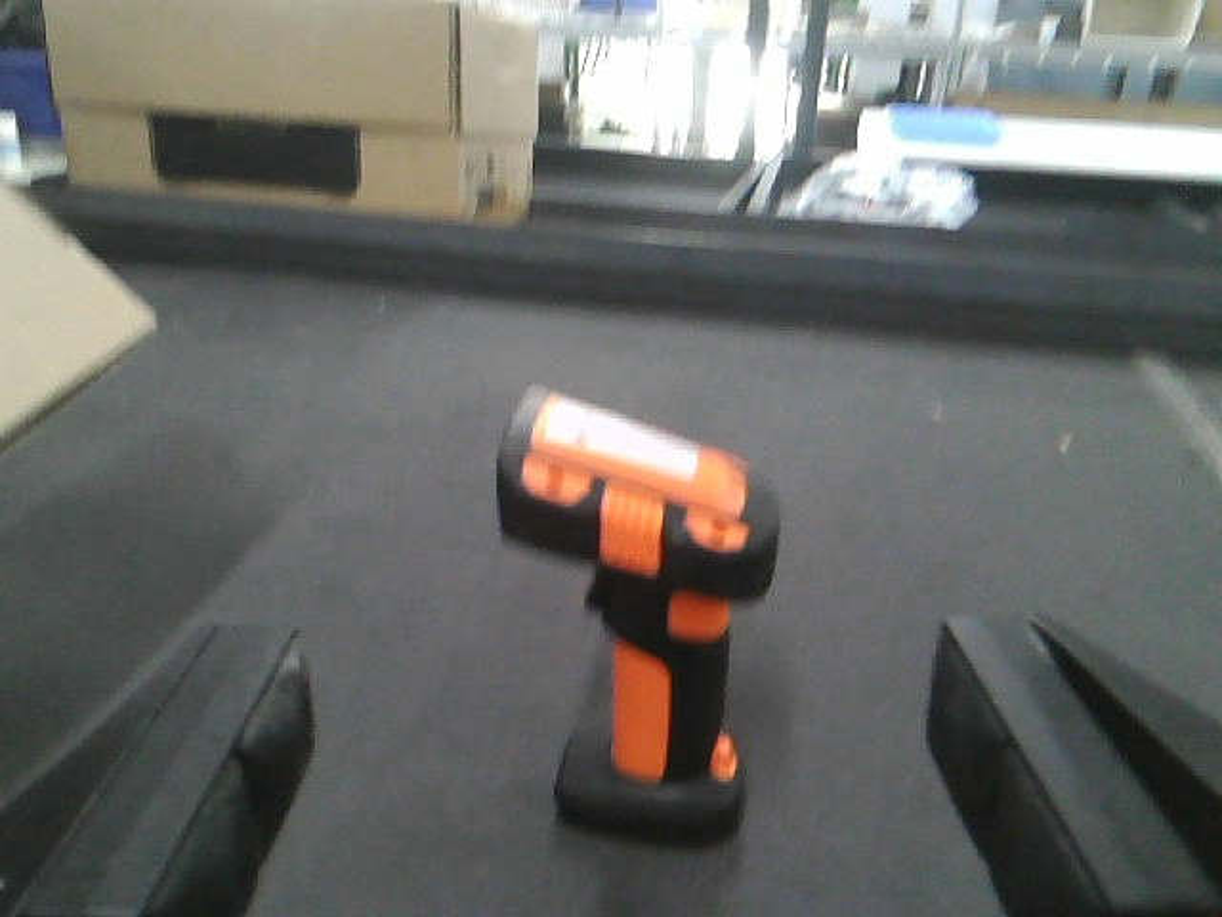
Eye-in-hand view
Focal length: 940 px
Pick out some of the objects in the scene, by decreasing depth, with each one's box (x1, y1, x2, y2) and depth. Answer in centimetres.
- brown cardboard box: [44, 0, 538, 218], 98.4 cm
- brown cardboard box: [0, 185, 155, 449], 44.1 cm
- orange and black drill: [496, 388, 779, 841], 31.9 cm

